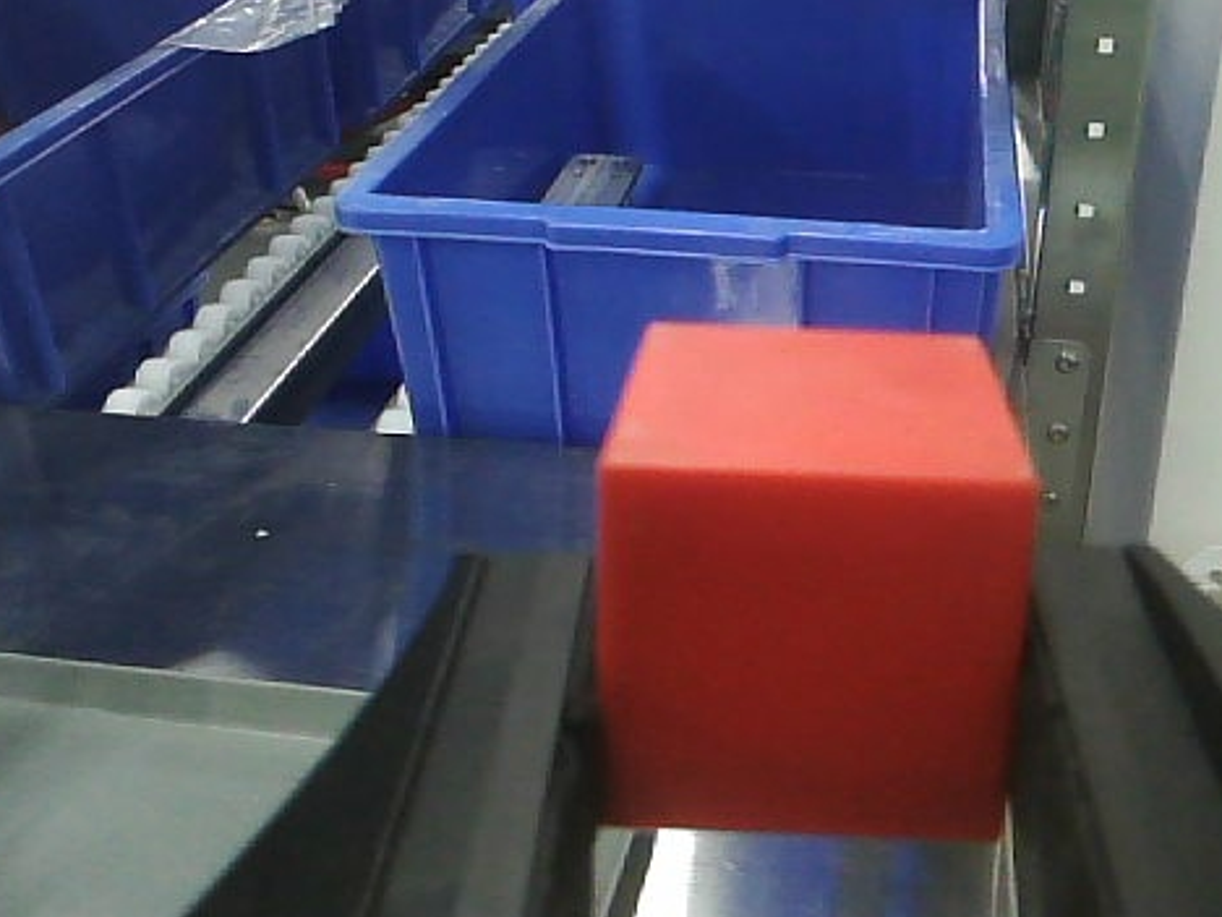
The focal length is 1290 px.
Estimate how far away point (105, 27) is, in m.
1.090
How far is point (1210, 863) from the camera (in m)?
0.077
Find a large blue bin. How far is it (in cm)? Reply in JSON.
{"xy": [142, 155], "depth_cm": 82.2}
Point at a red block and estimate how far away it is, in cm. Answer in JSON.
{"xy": [821, 495], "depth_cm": 9.1}
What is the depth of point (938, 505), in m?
0.092
